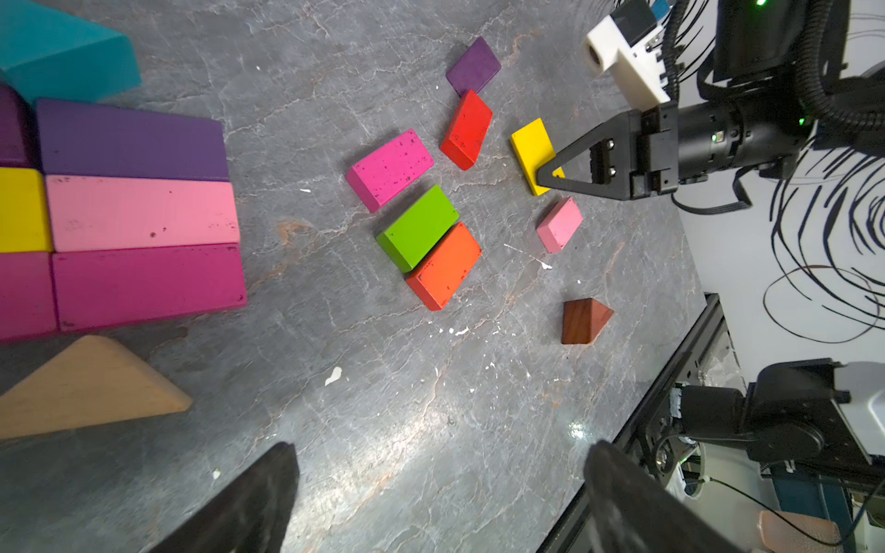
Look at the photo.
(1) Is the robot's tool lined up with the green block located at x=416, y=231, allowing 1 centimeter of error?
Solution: no
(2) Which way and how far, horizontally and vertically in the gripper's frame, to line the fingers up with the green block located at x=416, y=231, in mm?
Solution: left 15 millimeters and up 21 millimeters
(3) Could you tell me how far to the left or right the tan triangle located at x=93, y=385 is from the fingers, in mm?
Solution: left 119 millimeters
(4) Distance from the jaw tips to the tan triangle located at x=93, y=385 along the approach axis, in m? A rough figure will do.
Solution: approximately 0.02 meters
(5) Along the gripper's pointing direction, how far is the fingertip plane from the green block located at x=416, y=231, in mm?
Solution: approximately 138 millimeters
